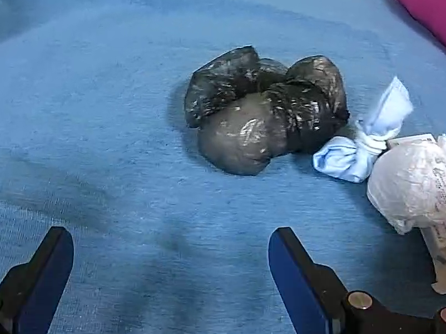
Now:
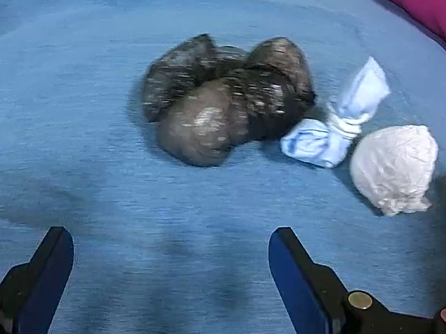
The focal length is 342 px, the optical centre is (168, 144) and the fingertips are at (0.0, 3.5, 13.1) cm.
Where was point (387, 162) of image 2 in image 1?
[410, 181]
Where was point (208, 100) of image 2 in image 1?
[251, 112]
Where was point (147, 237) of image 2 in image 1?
[180, 240]
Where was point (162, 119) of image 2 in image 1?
[205, 126]
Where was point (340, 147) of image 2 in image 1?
[368, 163]
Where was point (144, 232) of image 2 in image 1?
[178, 234]
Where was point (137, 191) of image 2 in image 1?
[173, 194]
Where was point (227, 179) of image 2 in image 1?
[261, 189]
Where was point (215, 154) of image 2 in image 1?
[255, 164]
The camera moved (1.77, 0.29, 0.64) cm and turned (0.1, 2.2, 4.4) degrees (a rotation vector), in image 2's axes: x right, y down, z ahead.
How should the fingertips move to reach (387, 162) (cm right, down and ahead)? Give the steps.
In image 1: (410, 181)
Lens distortion: too large to triangulate
Estimated depth: about 16.3 cm
Right of the camera: about 12.3 cm
Down from the camera: about 1.0 cm
From the fingertips = (right, down, depth) - fingertips = (12.3, 1.0, 16.3) - (0.0, 3.5, 13.1) = (12.3, -2.5, 3.2) cm
Would closing now pinch that exact spot? no
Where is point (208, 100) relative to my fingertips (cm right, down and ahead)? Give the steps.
In image 1: (251, 112)
Lens distortion: small
Without the rotation = (251, 112) rotated by (-0.1, -2.2, -4.4) degrees = (235, 107)
Parallax in x = 235 - 208 = 27 px
Pixels from centre = 235 - 168 = 67 px
Depth = (focal length * move right - pixels from centre * move ahead) / parallax = (342 * 1.77 - 67 * 0.64) / 27 = (605.34 - 42.88) / 27 = 562.46 / 27 = 20.8 cm
Right of the camera = (x - centre x) * depth / focal length = (208 - 168) * 20.8 / 342 = 2.4 cm
Down from the camera = (y - centre y) * depth / focal length = (100 - 144) * 20.8 / 342 = -2.7 cm
From the fingertips = (right, down, depth) - fingertips = (2.4, -2.7, 20.8) - (0.0, 3.5, 13.1) = (2.4, -6.2, 7.7) cm
Would closing now pinch that exact spot? no
